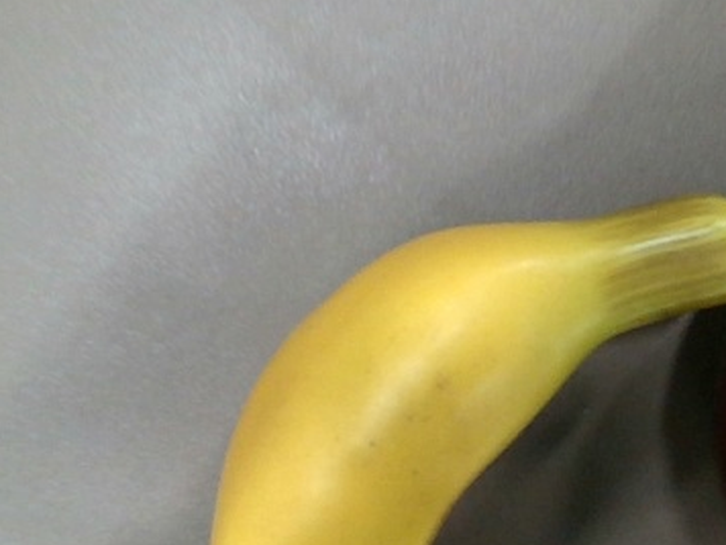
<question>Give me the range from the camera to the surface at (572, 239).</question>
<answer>It's 12.7 cm away.</answer>
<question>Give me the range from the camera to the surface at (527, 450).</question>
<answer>It's 15.3 cm away.</answer>
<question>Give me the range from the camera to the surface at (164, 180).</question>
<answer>It's 15.2 cm away.</answer>
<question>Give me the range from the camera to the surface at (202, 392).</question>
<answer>It's 15.2 cm away.</answer>
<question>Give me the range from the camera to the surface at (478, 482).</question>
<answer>It's 15.3 cm away.</answer>
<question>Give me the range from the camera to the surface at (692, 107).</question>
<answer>It's 15.2 cm away.</answer>
